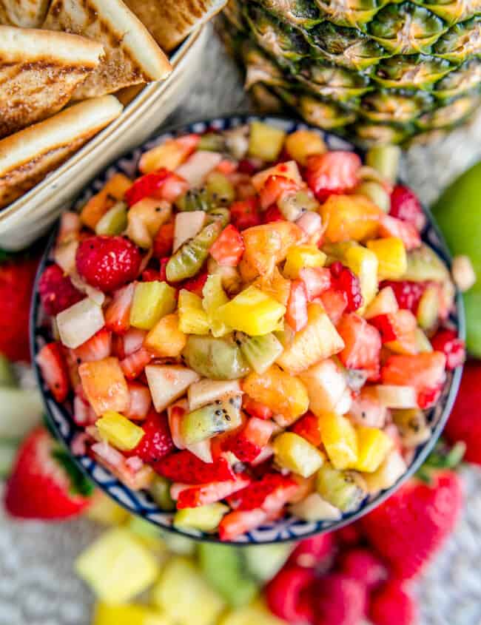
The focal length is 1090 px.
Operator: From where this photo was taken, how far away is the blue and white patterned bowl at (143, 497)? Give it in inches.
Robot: Roughly 15.0in from the viewpoint.
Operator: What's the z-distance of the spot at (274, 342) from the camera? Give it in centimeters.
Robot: 34.5cm.
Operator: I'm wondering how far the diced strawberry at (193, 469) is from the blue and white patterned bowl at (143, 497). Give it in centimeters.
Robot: Straight line: 3.2cm.
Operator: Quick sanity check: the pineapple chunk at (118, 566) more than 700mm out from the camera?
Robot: nope
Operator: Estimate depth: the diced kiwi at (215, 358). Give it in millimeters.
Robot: The camera is 346mm from the diced kiwi at (215, 358).
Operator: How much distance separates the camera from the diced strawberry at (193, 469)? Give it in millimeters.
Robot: Approximately 359mm.
